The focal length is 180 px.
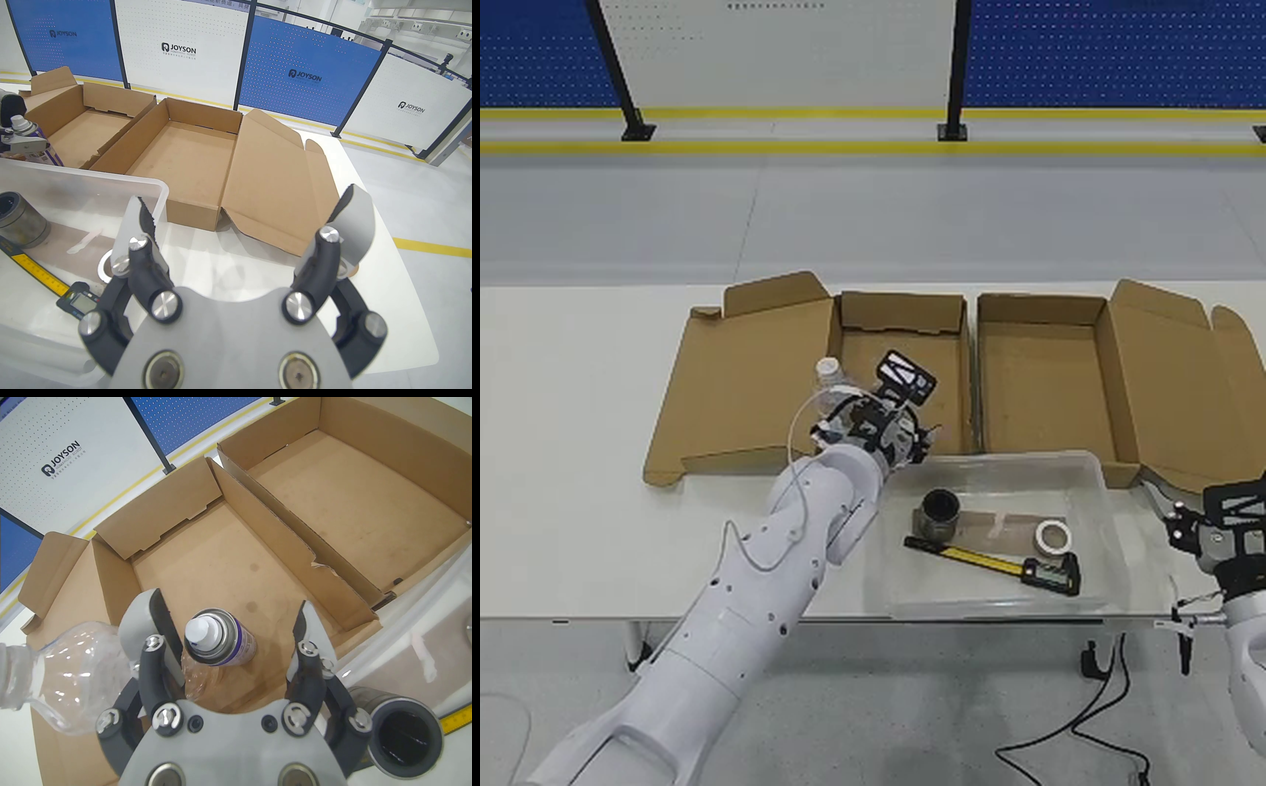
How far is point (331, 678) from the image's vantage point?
81 millimetres

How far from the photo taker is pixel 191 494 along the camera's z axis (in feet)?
0.91

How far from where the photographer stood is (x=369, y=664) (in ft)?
0.58

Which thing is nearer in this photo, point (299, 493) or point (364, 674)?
point (364, 674)

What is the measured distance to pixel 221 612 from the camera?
131 millimetres

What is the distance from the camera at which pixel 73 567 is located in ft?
0.91

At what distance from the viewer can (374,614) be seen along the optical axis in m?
0.14

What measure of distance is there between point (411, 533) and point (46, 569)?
53.3 centimetres

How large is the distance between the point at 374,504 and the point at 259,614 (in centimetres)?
22.4

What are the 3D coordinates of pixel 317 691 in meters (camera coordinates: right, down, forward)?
(0.034, 0.038, 0.070)

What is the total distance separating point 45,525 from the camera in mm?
1658

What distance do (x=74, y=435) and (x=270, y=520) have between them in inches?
85.60

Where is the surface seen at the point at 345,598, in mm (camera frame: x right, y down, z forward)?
(104, 0, 161)

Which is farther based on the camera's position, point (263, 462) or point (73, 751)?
point (263, 462)

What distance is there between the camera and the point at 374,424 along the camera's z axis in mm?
229

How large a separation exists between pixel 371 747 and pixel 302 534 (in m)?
0.18

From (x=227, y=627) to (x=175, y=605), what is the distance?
0.526ft

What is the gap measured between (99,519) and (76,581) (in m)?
2.13

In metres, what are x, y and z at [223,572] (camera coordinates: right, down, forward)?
(-0.013, -0.039, 0.258)

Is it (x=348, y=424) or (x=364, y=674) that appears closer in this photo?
(x=364, y=674)

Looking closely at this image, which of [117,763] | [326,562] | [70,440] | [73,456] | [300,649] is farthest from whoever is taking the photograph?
[73,456]

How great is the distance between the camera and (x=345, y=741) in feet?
0.20

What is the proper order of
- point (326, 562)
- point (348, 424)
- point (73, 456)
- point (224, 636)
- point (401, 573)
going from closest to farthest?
point (224, 636) < point (326, 562) < point (401, 573) < point (348, 424) < point (73, 456)
